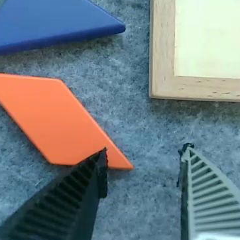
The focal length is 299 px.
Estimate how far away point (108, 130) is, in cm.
13.2
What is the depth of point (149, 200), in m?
0.13
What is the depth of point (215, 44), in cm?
13.6
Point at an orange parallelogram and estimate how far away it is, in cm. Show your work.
Position in the image: (52, 115)
Edge pixels: (30, 141), (78, 100)
Span in the image = sqrt((78 - 30)^2 + (141 - 100)^2) = 63 px
Actual span ≈ 2.5 cm
Distance from the camera = focal length * actual span / span in the image = 299 * 2.5 / 63 = 11.9 cm
